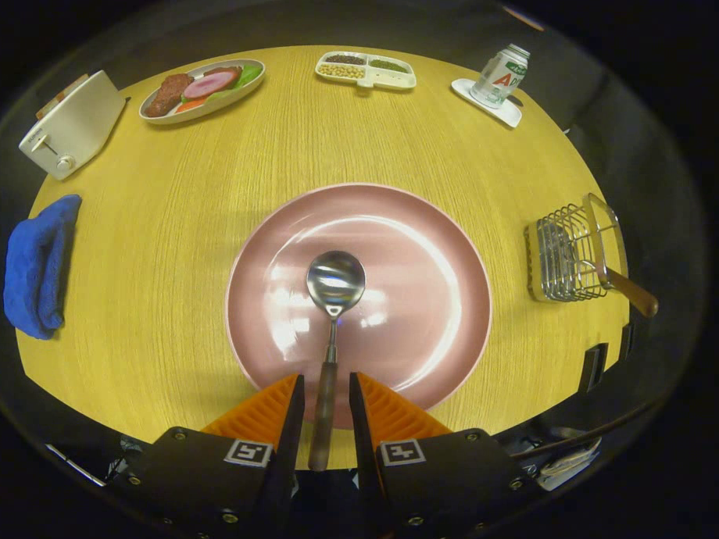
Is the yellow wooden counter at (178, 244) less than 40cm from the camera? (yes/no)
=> Yes
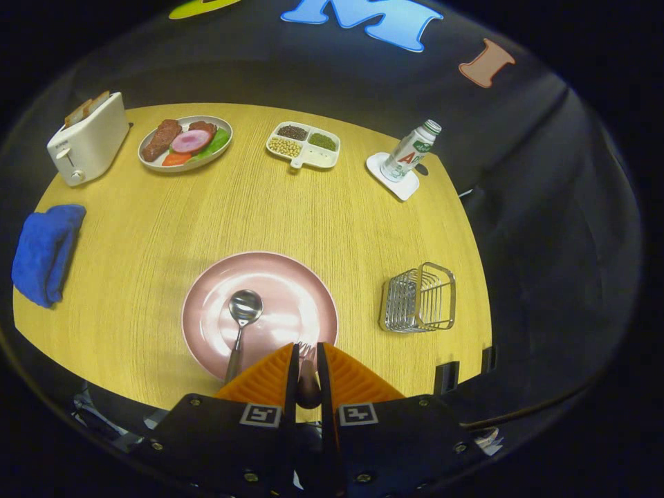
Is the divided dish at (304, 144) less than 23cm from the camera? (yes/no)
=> No
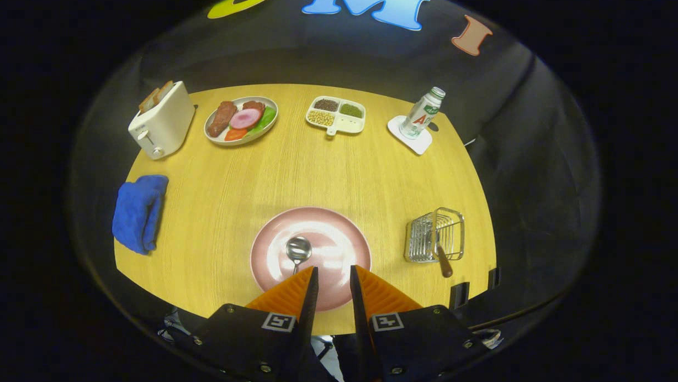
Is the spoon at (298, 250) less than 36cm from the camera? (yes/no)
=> Yes
